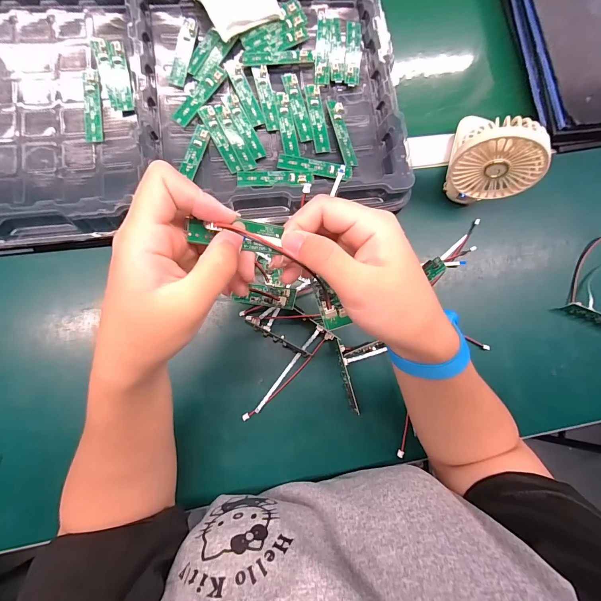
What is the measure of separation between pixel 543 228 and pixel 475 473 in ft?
1.089

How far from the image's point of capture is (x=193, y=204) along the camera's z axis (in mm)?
156

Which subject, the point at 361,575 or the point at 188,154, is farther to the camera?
the point at 188,154

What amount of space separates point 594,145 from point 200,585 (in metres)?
0.642

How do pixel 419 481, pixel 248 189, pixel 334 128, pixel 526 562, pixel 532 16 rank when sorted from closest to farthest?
pixel 526 562 → pixel 419 481 → pixel 248 189 → pixel 334 128 → pixel 532 16

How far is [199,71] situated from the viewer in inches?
14.27

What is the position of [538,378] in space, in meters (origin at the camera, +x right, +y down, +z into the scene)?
(0.292, 0.096, 0.391)

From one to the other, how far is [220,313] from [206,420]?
117 millimetres

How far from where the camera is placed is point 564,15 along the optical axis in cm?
40.0

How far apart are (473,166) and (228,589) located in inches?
16.73

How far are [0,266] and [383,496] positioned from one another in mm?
444

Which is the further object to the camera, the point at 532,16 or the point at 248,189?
the point at 532,16

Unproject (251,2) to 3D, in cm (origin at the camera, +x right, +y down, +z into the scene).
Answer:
(-5.6, -33.8, 36.1)

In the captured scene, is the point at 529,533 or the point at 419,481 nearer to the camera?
the point at 529,533

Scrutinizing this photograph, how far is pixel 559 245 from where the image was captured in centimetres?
40.9

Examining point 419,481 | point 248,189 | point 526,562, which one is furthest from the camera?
point 248,189

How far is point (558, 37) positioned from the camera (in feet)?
1.301

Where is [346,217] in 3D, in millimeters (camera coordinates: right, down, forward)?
(25, -46, 177)

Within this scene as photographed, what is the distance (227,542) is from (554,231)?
507 mm

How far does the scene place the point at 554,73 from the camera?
395mm

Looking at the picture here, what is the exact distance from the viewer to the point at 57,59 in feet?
1.156

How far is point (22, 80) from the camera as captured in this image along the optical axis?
345 millimetres

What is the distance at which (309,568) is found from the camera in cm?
21.0
